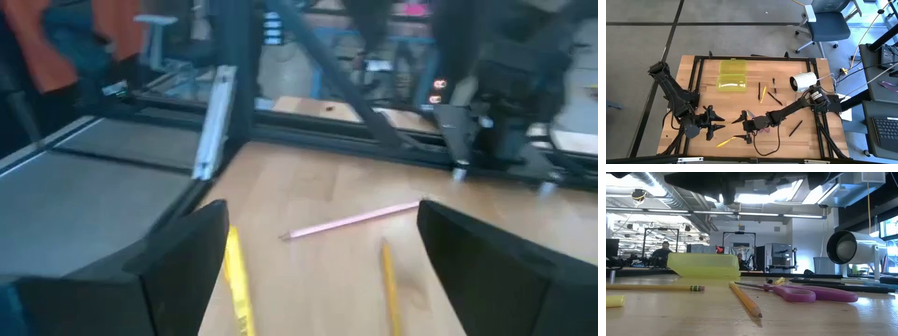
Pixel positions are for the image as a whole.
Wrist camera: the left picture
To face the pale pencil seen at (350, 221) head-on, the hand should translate 0.04 meters right and 0.11 meters down.
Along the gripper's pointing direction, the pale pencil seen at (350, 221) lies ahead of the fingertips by 0.19 meters.
